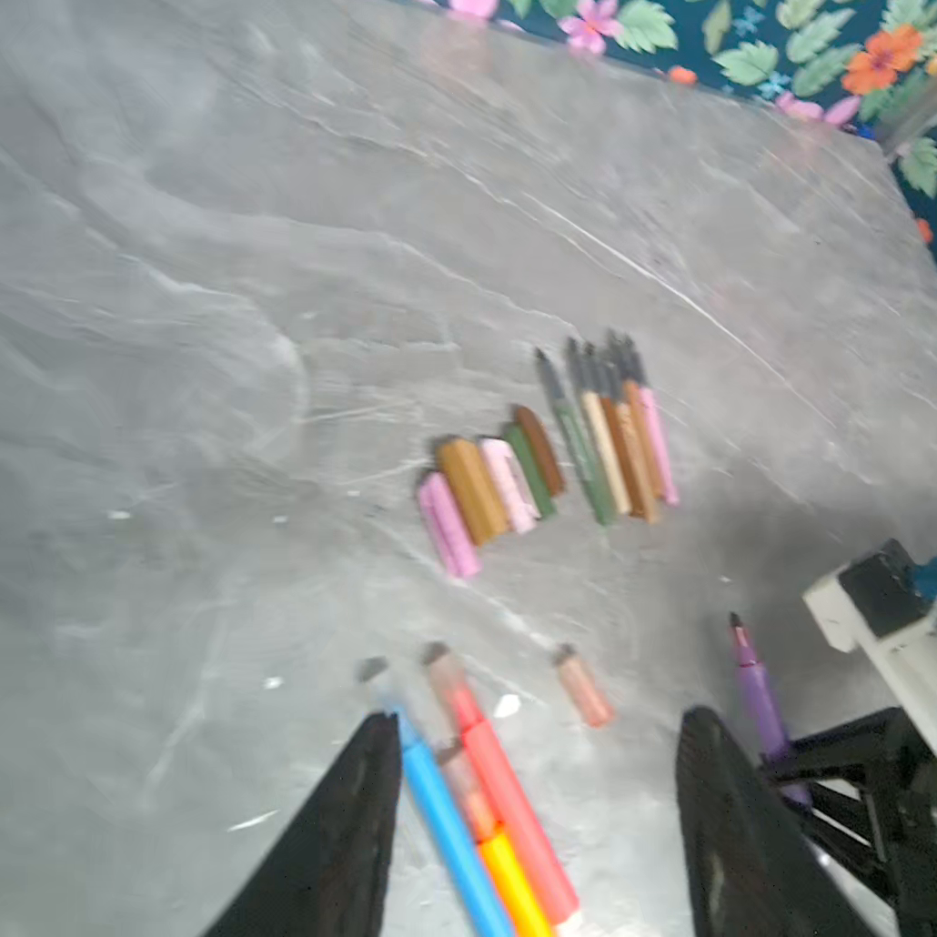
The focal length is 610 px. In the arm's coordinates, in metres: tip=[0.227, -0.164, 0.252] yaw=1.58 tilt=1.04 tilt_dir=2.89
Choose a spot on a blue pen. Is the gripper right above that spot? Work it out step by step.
Blue pen: at (444, 821)
Going straight down, the gripper lands at: (323, 767)
Error right in the image ≈ 0.057 m
Error up in the image ≈ -0.021 m
Image right, in the arm's axes = (cos(yaw), sin(yaw)) = (cos(1.58), sin(1.58)) = (-0.009, 1.000)
Image up, in the arm's axes = (-sin(yaw), cos(yaw)) = (-1.000, -0.009)
Move = error right × image right + error up × image up = 0.057 × (-0.009, 1.000) + (-0.021) × (-1.000, -0.009) = (0.020, 0.057) m
Target = tip + move = (0.227, -0.164) + (0.020, 0.057) = (0.247, -0.107) m
Distance to move = √(0.020² + 0.057²) = 0.060 m
Lined up (within 0.02 m)? 0.060 ≥ 0.02, so no
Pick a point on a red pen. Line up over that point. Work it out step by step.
Red pen: at (449, 684)
Going straight down, the gripper lands at: (323, 767)
Error right in the image ≈ 0.055 m
Error up in the image ≈ 0.034 m
Image right, in the arm's axes = (cos(yaw), sin(yaw)) = (cos(1.58), sin(1.58)) = (-0.009, 1.000)
Image up, in the arm's axes = (-sin(yaw), cos(yaw)) = (-1.000, -0.009)
Move = error right × image right + error up × image up = 0.055 × (-0.009, 1.000) + 0.034 × (-1.000, -0.009) = (-0.034, 0.055) m
Target = tip + move = (0.227, -0.164) + (-0.034, 0.055) = (0.193, -0.109) m
Distance to move = √((-0.034)² + 0.055²) = 0.065 m
Lined up before the move (within 0.02 m)? 0.065 ≥ 0.02, so no
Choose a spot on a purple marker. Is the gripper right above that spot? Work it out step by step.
Purple marker: at (753, 677)
Going straight down, the gripper lands at: (323, 767)
Error right in the image ≈ 0.212 m
Error up in the image ≈ 0.039 m
Image right, in the arm's axes = (cos(yaw), sin(yaw)) = (cos(1.58), sin(1.58)) = (-0.009, 1.000)
Image up, in the arm's axes = (-sin(yaw), cos(yaw)) = (-1.000, -0.009)
Move = error right × image right + error up × image up = 0.212 × (-0.009, 1.000) + 0.039 × (-1.000, -0.009) = (-0.041, 0.212) m
Target = tip + move = (0.227, -0.164) + (-0.041, 0.212) = (0.186, 0.048) m
Distance to move = √((-0.041)² + 0.212²) = 0.216 m
Lined up (within 0.02 m)? 0.216 ≥ 0.02, so no
